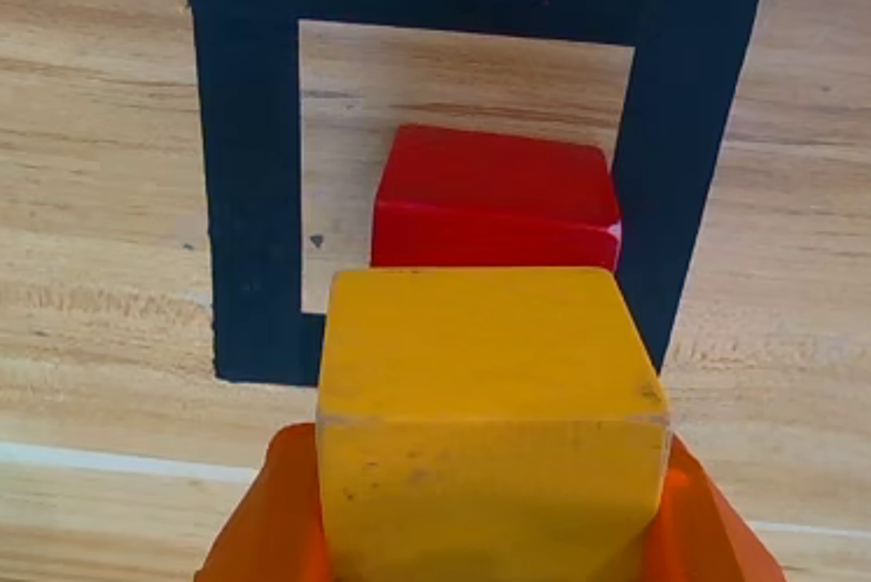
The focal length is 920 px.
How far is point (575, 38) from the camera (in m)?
0.167
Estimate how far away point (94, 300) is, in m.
0.207
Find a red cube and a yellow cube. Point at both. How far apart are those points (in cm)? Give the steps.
Red cube: at (493, 197), depth ~ 15.1 cm
Yellow cube: at (489, 442), depth ~ 11.0 cm
Difference in the image plane ~ 3.9 cm
Depth difference = 15.1 - 11.0 = 4.1 cm
Straight-line distance = sqrt(difference in the image plane**2 + depth difference**2) = sqrt(3.9**2 + 4.1**2) = 5.7 cm
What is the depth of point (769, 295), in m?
0.194
